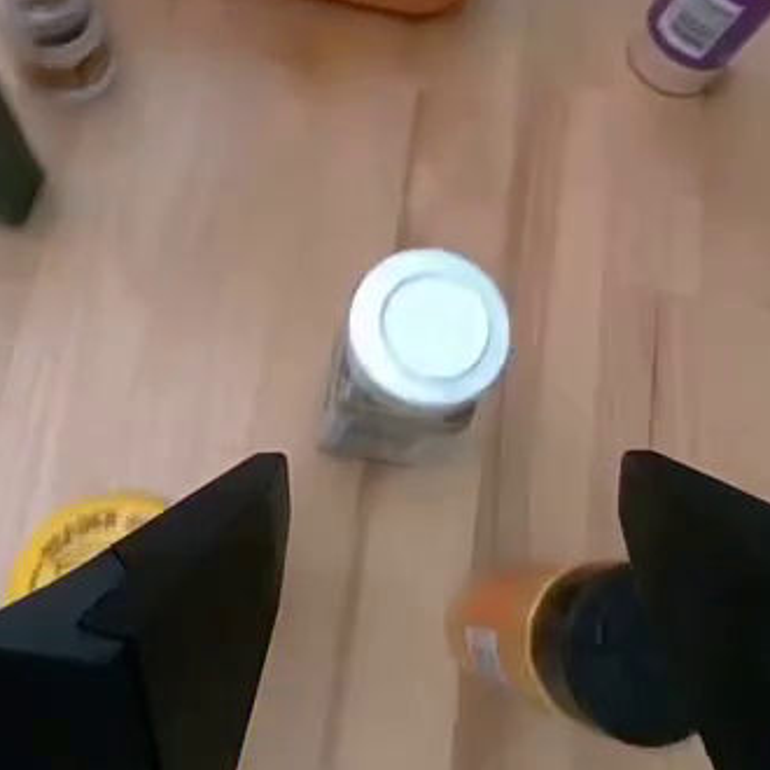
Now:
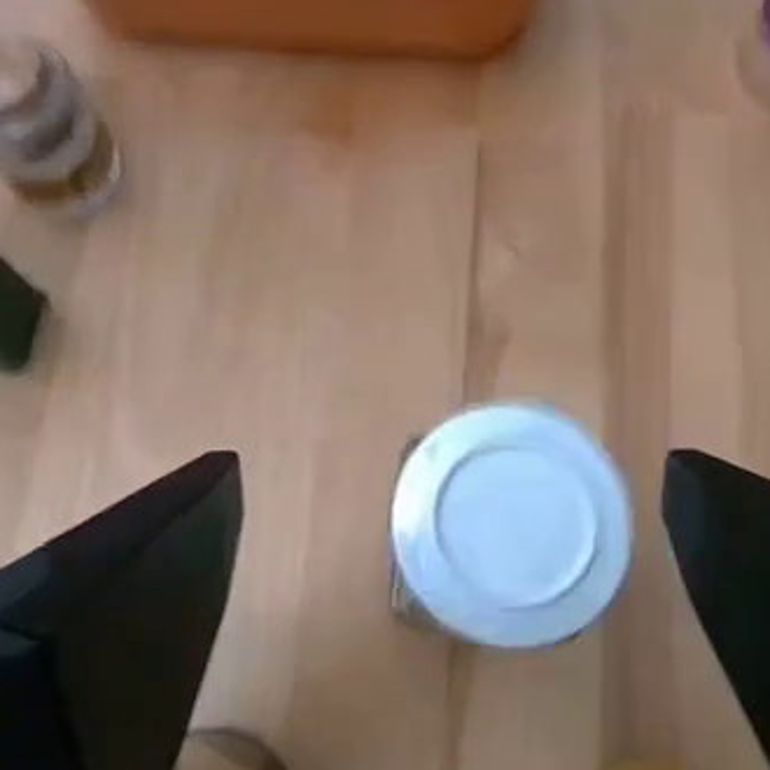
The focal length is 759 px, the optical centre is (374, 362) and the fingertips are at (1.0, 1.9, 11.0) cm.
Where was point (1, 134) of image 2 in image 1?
[23, 21]
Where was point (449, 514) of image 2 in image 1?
[389, 317]
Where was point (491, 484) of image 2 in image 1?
[420, 301]
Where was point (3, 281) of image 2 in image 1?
[20, 145]
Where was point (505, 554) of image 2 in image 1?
[426, 345]
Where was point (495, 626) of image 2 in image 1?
[416, 390]
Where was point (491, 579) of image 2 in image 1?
[415, 360]
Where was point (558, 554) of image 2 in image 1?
[462, 347]
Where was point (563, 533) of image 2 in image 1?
[466, 334]
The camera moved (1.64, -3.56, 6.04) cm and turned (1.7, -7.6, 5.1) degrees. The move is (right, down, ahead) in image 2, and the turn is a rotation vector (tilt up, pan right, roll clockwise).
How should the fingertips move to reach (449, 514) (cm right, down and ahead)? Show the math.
Same point in image 1: (389, 317)
Lens distortion: small
Corrected for the turn = (389, 317) rotated by (-1.7, 7.6, -5.1) degrees = (487, 334)
Parallax in y = 334 − 514 = -180 px
Pixels from centre = 334 − 362 = -28 px
Depth = (focal length × move down − pixels from centre × move ahead) ÷ parallax = (759 × (-3.56) − (-28) × 6.04) ÷ (-180) = (-2702.04 − (-169.12)) ÷ (-180) = -2532.92 ÷ (-180) = 14.1 cm
Right of the camera = (x − centre x) × depth ÷ focal length = (449 − 374) × 14.1 ÷ 759 = 1.4 cm
Down from the camera = (y − centre y) × depth ÷ focal length = (514 − 362) × 14.1 ÷ 759 = 2.8 cm
Offset = (right, down, depth) − fingertips = (1.4, 2.8, 14.1) − (1.0, 1.9, 11.0) = (0.4, 0.9, 3.1) cm
Between the fingers? no
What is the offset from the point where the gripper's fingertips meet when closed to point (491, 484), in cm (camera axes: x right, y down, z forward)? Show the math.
Same point in image 1: (420, 301)
Lens distortion: small
Corrected for the turn = (420, 301) rotated by (-1.7, 7.6, -5.1) degrees = (517, 314)
Parallax in y = 314 − 484 = -170 px
Pixels from centre = 314 − 362 = -48 px
Depth = (focal length × move down − pixels from centre × move ahead) ÷ parallax = (759 × (-3.56) − (-48) × 6.04) ÷ (-170) = (-2702.04 − (-289.92)) ÷ (-170) = -2412.12 ÷ (-170) = 14.2 cm
Right of the camera = (x − centre x) × depth ÷ focal length = (491 − 374) × 14.2 ÷ 759 = 2.2 cm
Down from the camera = (y − centre y) × depth ÷ focal length = (484 − 362) × 14.2 ÷ 759 = 2.3 cm
Offset = (right, down, depth) − fingertips = (2.2, 2.3, 14.2) − (1.0, 1.9, 11.0) = (1.2, 0.4, 3.2) cm
Between the fingers? no
